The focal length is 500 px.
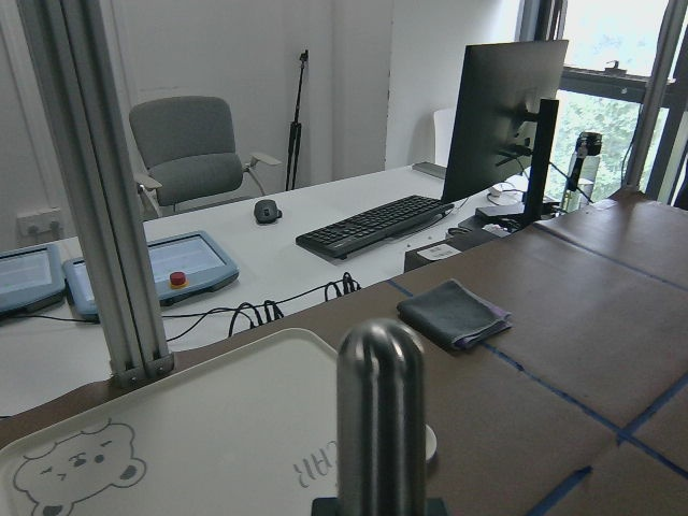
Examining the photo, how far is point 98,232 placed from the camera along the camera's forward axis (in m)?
0.518

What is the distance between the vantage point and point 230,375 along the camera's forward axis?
61.2 cm

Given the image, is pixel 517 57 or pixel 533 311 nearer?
pixel 533 311

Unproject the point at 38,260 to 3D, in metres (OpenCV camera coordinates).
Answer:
(-0.624, 0.000, 1.017)

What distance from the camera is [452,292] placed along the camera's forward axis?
2.542 ft

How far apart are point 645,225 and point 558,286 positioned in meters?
0.403

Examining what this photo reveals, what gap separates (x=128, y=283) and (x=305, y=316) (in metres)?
0.261

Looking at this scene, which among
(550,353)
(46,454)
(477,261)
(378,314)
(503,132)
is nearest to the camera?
(46,454)

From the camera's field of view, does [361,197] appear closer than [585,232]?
No

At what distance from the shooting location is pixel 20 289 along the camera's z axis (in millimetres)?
915

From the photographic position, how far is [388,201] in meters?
1.465

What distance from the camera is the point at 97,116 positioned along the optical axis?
1.544 feet

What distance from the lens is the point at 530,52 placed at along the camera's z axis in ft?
3.644

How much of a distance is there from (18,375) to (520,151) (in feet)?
3.773

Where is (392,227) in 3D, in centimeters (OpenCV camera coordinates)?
(12.0, -8.3, 123.9)

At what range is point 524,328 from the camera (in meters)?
0.721

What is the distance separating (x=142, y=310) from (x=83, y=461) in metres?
0.166

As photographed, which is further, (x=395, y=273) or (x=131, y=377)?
(x=395, y=273)

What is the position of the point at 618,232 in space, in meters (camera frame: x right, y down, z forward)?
(0.567, -0.058, 1.034)

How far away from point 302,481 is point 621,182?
1136mm

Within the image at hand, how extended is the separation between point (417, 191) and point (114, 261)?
44.62 inches

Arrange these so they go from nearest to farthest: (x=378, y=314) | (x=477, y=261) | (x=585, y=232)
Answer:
(x=378, y=314), (x=477, y=261), (x=585, y=232)

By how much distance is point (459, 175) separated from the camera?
3.503 feet
